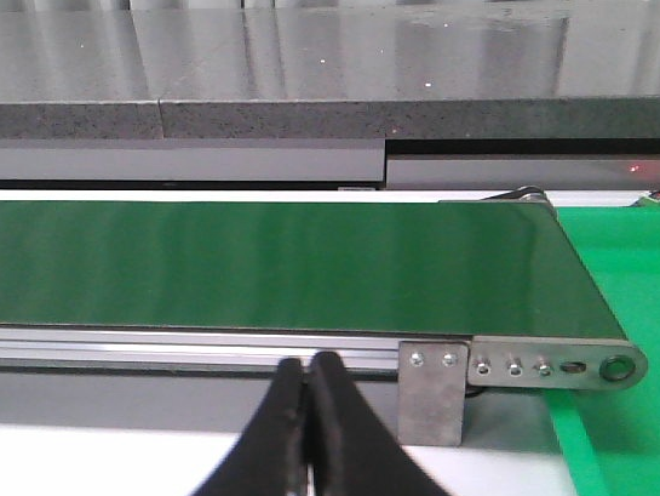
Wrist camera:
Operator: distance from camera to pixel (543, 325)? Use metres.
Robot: Pixel (543, 325) sits about 0.302m away.
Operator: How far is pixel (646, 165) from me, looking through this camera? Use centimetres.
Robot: Looks like 57.1cm.
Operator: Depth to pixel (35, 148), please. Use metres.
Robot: 0.613m from the camera.
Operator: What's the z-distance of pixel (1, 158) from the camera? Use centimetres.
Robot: Its depth is about 62.0cm.
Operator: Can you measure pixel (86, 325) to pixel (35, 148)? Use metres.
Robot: Best guess: 0.376m.
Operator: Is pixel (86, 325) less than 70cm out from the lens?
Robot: yes
